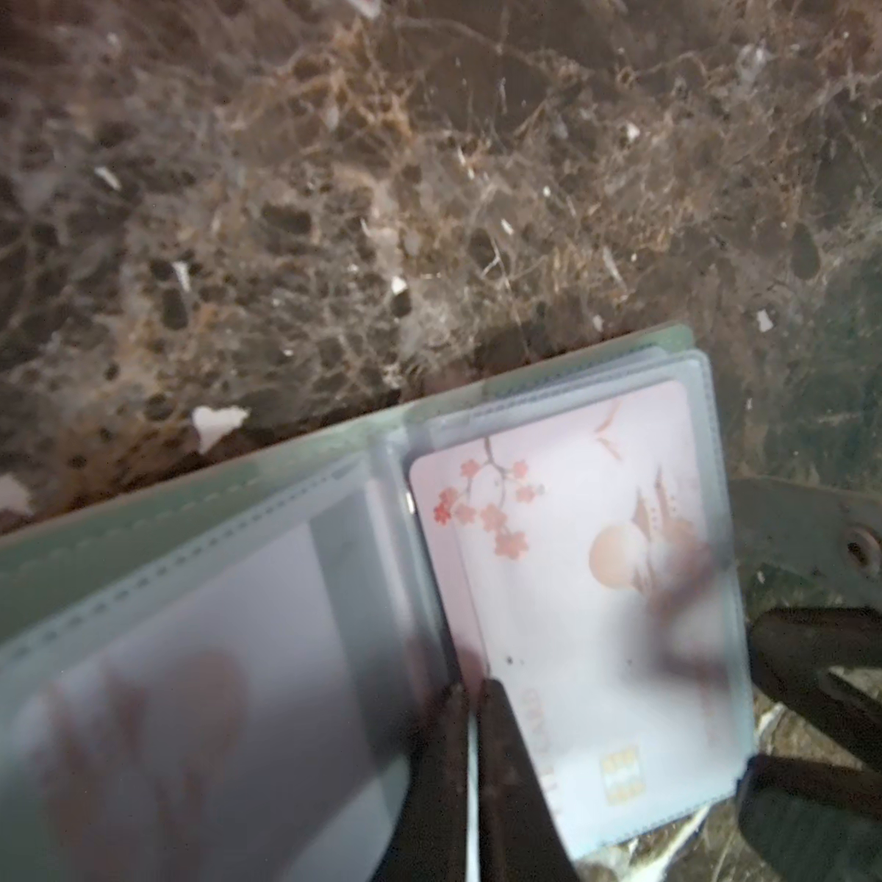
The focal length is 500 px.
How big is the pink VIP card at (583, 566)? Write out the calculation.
Actual size ≈ 8.9 cm
Edges: (543, 419), (655, 824)
Size in the image = √((655 - 543)² + (824 - 419)²) = 420 px
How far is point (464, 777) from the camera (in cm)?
7.0
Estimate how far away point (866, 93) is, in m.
0.174
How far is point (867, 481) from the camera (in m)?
0.183
